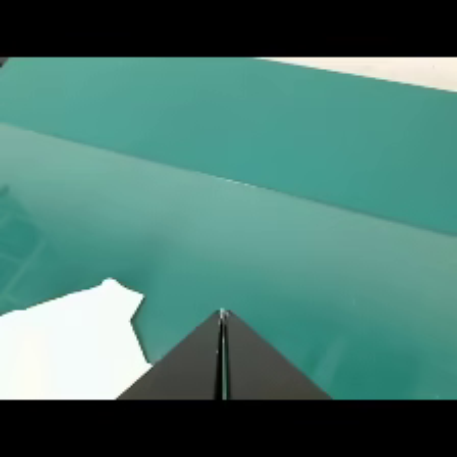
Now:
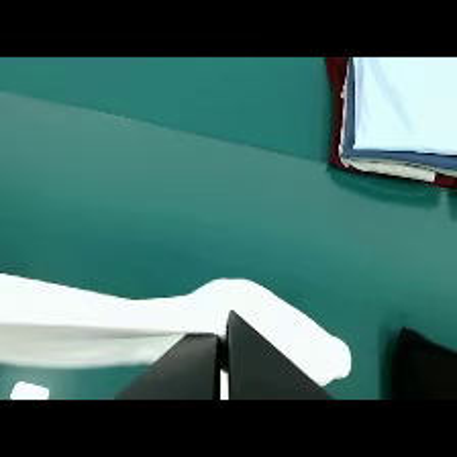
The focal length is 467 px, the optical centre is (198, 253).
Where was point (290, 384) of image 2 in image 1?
on the gripper
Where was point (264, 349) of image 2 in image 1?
on the gripper
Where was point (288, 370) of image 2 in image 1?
on the gripper
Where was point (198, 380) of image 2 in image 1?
on the gripper
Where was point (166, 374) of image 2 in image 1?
on the gripper
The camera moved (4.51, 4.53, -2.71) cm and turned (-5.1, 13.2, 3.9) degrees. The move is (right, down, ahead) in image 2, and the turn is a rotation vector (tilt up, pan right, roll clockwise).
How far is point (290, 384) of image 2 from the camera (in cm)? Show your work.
In image 1: it moves with the camera, so can't triangulate
Depth ≈ 11.0 cm
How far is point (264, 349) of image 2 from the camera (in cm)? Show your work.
In image 1: it moves with the camera, so can't triangulate
Depth ≈ 13.2 cm
